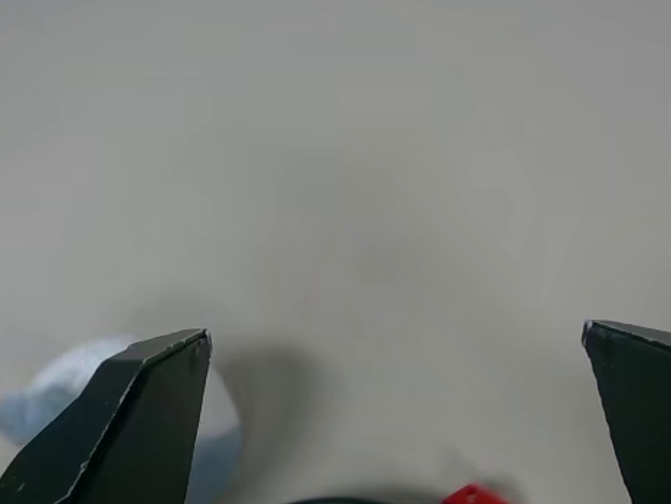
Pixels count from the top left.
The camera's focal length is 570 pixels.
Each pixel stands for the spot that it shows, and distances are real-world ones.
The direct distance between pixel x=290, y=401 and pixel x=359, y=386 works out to 1.2 inches.
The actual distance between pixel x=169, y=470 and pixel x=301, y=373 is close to 6.9 inches.
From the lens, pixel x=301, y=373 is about 10.0 inches away.
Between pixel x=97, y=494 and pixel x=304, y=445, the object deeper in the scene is pixel x=304, y=445.
